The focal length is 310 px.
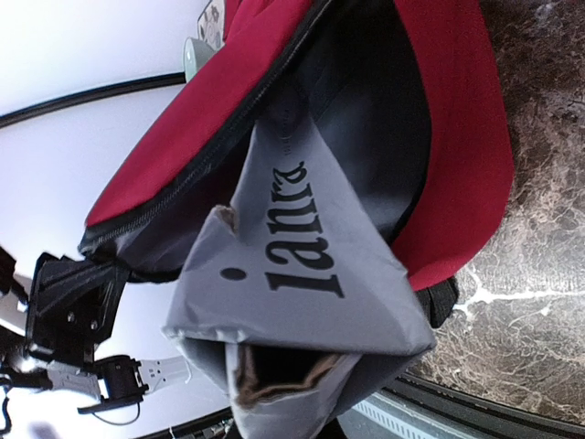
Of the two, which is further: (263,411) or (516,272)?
(516,272)

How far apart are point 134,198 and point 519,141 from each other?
230 millimetres

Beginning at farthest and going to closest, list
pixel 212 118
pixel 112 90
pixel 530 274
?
pixel 112 90
pixel 530 274
pixel 212 118

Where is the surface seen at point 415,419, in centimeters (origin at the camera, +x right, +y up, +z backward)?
(16.8, -25.5, -32.2)

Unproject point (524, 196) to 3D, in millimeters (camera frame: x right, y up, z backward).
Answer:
(163, 16, -169)

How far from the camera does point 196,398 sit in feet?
2.564

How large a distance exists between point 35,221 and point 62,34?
49.5 centimetres

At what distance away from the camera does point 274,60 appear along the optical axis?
0.113 metres

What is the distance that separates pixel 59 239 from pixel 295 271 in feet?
2.876

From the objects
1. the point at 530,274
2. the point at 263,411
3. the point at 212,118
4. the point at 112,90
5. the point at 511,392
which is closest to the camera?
the point at 263,411

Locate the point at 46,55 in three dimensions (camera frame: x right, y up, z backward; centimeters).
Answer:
(-56.5, 39.1, -52.2)

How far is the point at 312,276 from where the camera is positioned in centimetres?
6.9

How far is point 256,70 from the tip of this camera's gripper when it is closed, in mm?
114

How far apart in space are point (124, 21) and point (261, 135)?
685 millimetres

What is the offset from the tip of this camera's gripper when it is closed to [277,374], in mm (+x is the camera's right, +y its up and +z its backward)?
(-2, 23, 39)

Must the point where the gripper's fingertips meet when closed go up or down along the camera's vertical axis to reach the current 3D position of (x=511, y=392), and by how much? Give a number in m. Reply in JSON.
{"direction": "down", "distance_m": 0.099}

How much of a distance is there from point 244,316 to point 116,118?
939 mm

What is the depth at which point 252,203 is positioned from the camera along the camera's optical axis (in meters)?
0.090

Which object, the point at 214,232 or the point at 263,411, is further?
the point at 214,232

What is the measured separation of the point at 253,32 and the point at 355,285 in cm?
11.4

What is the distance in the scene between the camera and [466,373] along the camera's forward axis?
242 millimetres

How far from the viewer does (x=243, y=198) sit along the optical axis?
9.1 centimetres

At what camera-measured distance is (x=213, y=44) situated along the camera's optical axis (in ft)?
1.947

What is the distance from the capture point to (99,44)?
582 mm

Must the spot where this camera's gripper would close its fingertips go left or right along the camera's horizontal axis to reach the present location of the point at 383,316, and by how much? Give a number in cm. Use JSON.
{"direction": "right", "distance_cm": 2.1}

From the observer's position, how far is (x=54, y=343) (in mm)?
174
